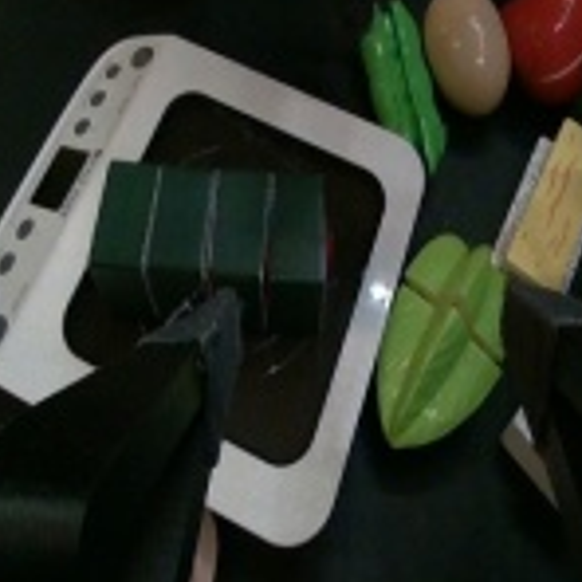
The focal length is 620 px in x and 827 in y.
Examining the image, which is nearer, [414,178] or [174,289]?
[174,289]

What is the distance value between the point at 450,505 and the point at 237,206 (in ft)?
0.42

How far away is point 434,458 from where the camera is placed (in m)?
0.27

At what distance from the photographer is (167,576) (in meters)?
0.11

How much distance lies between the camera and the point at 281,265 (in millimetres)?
230

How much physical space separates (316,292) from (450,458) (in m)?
0.09

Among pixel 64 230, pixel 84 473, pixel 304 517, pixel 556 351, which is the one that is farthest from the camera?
pixel 64 230

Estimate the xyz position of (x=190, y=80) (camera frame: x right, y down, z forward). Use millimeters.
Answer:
(-49, -78, 304)

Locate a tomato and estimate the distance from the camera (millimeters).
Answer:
(552, 29), 303 millimeters

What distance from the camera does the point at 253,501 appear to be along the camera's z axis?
0.23 m

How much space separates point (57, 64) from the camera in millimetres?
339

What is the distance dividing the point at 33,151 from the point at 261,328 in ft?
0.50

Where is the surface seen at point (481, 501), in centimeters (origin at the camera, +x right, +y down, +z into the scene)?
(8.0, 6.6, 26.0)

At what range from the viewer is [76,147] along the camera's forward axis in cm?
29.8

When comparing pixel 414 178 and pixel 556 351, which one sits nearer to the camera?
pixel 556 351

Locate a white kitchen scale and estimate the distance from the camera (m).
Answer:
(92,171), 0.286 m

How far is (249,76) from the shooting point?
305 millimetres

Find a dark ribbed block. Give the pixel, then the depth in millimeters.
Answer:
[210, 237], 232 millimeters

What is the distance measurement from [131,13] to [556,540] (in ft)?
0.98

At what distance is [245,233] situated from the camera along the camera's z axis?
0.761 feet
